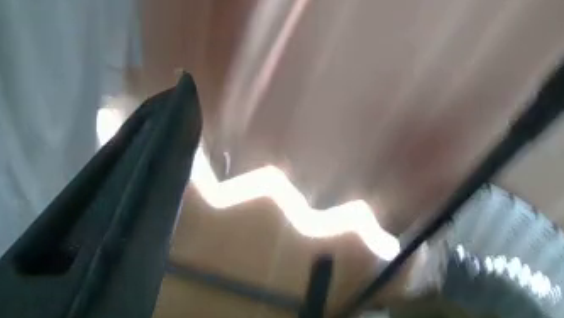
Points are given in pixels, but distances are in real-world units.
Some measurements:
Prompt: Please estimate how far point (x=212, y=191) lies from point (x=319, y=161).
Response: around 21 centimeters

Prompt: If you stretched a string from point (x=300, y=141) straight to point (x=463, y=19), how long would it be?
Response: around 42 centimeters

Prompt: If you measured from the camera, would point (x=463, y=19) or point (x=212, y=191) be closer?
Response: point (x=463, y=19)

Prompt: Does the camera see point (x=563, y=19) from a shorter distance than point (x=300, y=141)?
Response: yes

